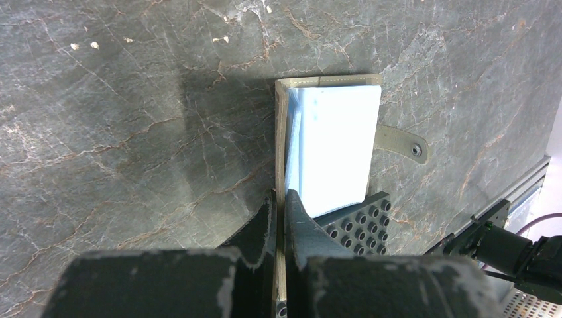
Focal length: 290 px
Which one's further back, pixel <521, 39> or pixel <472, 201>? pixel <472, 201>
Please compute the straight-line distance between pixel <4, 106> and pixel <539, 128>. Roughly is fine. about 69 centimeters
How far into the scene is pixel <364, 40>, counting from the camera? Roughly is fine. about 21 centimeters
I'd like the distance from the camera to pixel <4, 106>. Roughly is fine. about 11 centimeters
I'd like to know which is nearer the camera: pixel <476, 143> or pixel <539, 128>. pixel <476, 143>
